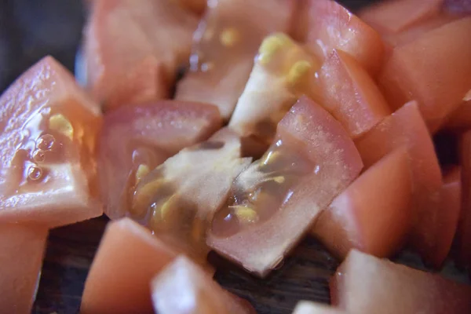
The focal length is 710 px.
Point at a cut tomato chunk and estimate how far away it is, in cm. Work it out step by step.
Location: (285, 188)
Edges: (231, 259), (335, 121)
Apparent size = sqrt((335 - 231)**2 + (259 - 121)**2) = 173 px
Actual size ~ 2.3 cm
Distance = focal length * actual size / apparent size = 710 * 2.3 / 173 = 9.4 cm
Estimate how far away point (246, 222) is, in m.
0.094
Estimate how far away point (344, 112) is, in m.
0.097
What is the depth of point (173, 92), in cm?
11.4
